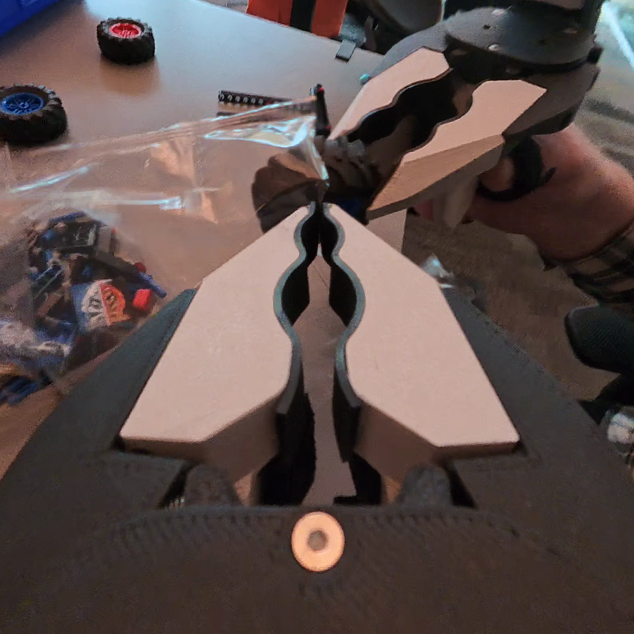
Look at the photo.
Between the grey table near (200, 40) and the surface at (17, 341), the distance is 41.1 centimetres.
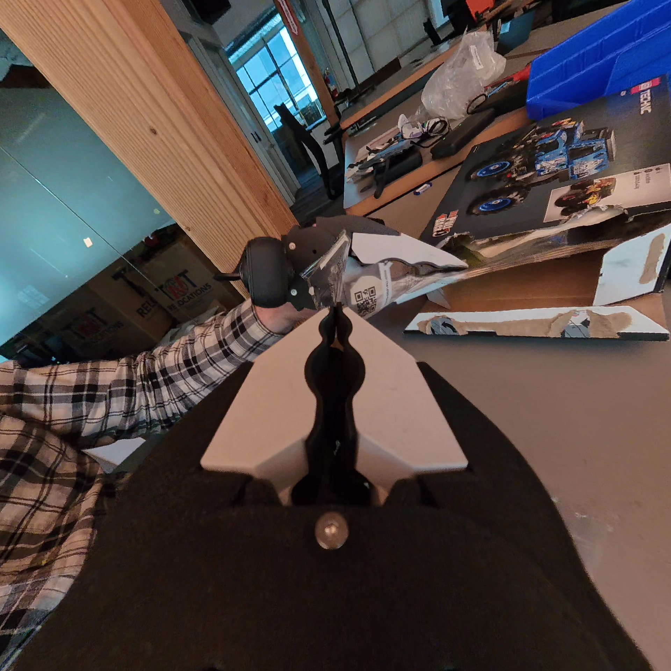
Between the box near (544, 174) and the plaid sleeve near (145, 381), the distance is 55.0 centimetres.
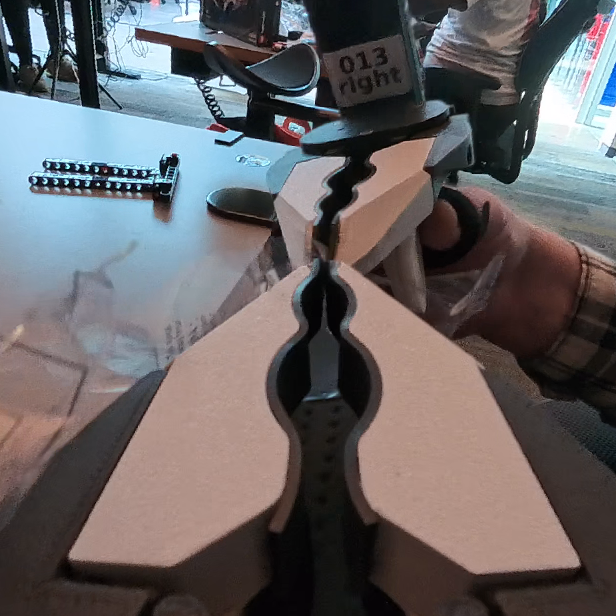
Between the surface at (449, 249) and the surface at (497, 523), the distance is 17.7 centimetres.
